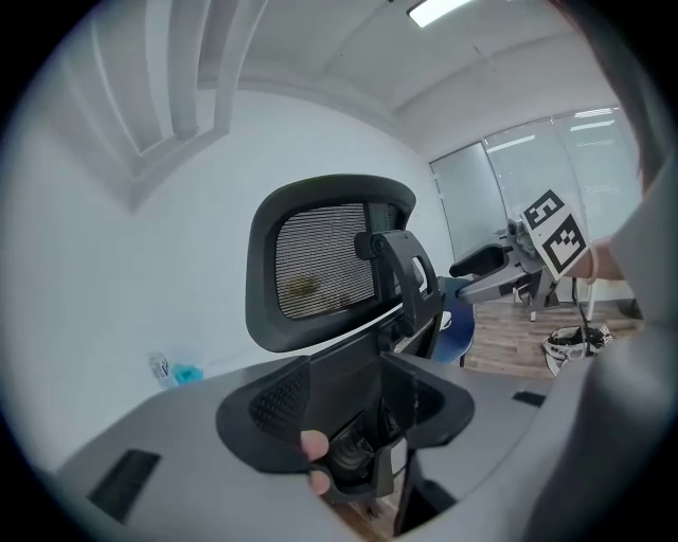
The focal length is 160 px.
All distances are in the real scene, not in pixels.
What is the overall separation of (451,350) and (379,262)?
94.1 cm

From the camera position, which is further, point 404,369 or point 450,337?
point 450,337

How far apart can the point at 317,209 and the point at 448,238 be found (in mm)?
2613

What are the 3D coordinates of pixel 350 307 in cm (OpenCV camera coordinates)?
(1.2, 4.4, 19.3)

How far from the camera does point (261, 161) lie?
2.485 ft

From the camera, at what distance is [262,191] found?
769 mm

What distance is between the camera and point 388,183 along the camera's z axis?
0.178 meters

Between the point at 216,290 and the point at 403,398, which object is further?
the point at 216,290

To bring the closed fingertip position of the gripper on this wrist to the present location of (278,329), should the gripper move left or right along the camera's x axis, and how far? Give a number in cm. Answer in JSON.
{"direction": "left", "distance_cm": 7.5}

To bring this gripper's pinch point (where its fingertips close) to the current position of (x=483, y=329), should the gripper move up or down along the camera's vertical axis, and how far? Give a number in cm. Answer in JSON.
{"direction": "down", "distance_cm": 59.0}

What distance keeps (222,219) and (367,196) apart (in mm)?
796

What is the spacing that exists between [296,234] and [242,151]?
0.972 metres

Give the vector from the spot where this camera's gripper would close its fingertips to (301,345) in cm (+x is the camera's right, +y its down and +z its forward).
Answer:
(-5.1, 2.9, 5.5)

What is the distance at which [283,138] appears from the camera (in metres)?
0.830

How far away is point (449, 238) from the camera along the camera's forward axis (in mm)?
2148

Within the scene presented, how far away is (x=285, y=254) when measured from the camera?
0.163m

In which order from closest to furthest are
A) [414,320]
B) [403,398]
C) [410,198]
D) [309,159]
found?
[403,398] → [414,320] → [410,198] → [309,159]

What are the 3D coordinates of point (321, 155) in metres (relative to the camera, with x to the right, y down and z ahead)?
(-0.134, -0.839, 0.994)

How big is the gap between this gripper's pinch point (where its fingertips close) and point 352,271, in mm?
99

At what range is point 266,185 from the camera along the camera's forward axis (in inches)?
30.76

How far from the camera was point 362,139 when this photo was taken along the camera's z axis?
126.1 centimetres

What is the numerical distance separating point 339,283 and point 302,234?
7.0 cm

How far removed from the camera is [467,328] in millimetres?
733

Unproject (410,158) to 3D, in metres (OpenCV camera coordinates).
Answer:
(0.916, -1.485, 1.730)

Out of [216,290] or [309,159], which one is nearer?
[216,290]

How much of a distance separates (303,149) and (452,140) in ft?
7.299

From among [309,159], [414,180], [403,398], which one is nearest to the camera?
[403,398]
